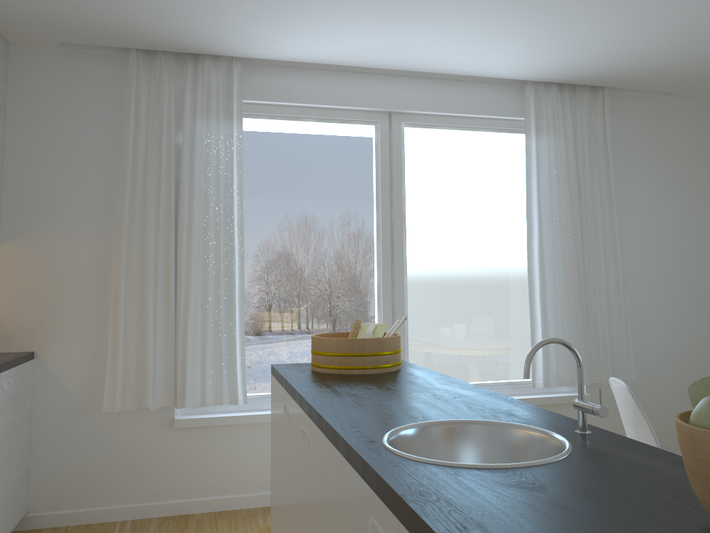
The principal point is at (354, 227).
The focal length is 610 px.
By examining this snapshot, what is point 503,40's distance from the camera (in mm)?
3562

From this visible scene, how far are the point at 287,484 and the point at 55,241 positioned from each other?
2.14 meters

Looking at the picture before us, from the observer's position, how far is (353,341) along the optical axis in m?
2.40

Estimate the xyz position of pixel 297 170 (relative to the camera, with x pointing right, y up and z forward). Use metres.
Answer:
(-0.37, 0.37, 3.99)

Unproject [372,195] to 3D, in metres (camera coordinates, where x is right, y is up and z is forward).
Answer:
(0.12, 0.22, 4.09)

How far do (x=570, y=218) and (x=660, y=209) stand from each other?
0.83 metres

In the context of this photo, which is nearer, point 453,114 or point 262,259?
point 262,259

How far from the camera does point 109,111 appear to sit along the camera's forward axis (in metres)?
3.64

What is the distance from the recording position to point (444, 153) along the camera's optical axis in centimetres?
426

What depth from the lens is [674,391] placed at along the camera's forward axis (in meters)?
4.41

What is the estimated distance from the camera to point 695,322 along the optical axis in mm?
4517

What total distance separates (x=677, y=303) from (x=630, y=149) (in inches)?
46.4

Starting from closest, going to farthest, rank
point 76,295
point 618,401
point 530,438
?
1. point 530,438
2. point 618,401
3. point 76,295

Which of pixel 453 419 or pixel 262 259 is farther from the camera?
pixel 262 259

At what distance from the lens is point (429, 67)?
13.1 ft

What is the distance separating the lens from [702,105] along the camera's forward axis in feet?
15.5

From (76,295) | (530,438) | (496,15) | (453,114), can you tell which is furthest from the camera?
(453,114)

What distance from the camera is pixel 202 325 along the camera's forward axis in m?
3.56

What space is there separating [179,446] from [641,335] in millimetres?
3212

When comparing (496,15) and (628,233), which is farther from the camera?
(628,233)

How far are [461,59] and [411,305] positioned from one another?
162 centimetres

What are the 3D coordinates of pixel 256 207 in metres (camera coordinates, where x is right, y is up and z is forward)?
(-0.63, 0.13, 3.90)

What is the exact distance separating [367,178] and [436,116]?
0.66m
